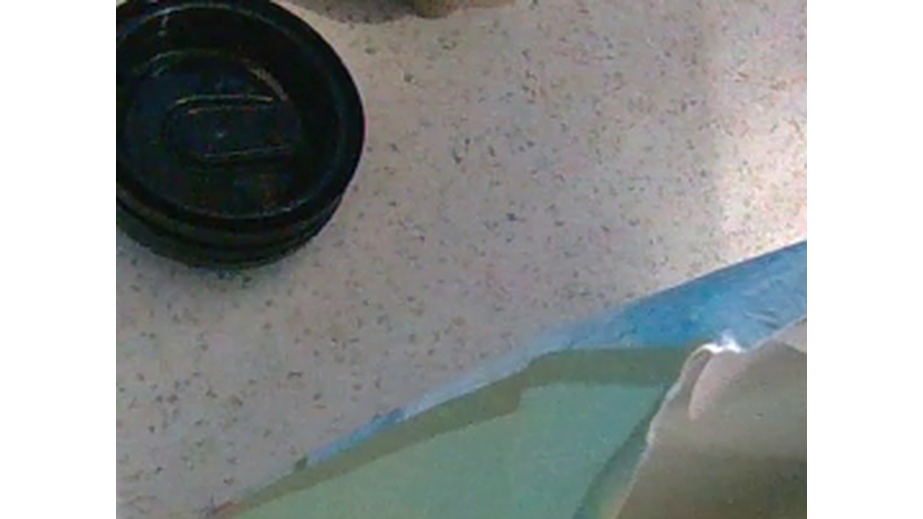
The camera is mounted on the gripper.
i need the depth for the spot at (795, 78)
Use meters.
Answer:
0.486 m
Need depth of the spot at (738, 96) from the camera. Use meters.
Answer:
0.468 m
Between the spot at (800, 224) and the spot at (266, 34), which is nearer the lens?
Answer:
the spot at (266, 34)
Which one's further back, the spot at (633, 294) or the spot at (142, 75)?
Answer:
the spot at (633, 294)
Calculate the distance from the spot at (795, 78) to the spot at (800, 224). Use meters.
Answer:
0.077 m
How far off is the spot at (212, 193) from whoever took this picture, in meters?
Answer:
0.327 m
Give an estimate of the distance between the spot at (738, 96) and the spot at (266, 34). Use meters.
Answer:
0.227 m
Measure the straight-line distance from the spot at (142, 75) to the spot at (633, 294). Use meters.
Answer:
0.202 m
